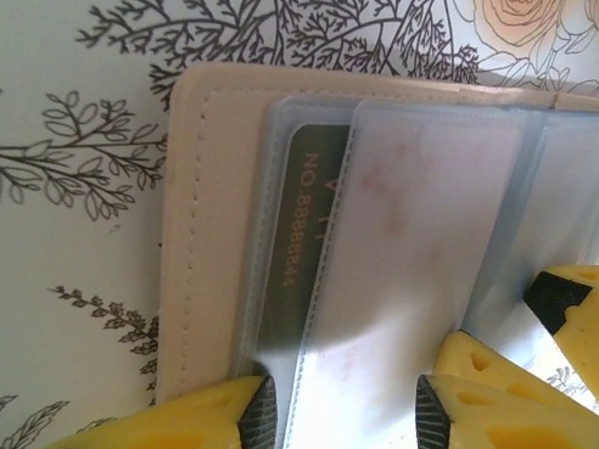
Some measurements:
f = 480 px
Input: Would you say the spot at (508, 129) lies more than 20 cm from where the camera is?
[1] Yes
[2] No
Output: 2
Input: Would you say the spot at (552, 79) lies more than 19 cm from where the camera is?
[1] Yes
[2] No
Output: 2
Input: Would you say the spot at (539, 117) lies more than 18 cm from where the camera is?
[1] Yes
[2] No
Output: 2
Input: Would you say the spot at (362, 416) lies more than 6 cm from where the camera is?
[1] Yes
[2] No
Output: 1
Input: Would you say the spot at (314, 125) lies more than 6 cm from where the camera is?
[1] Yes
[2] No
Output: 1
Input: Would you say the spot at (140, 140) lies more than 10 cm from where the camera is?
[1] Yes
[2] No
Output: 2
